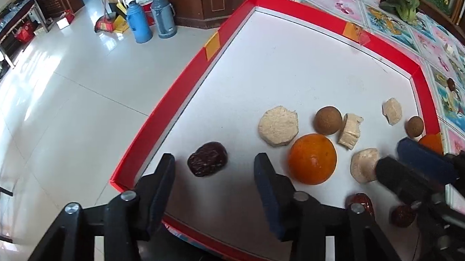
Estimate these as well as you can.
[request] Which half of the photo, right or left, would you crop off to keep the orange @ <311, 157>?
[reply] left
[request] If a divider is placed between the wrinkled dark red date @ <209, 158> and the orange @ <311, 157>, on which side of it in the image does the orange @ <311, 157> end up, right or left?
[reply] right
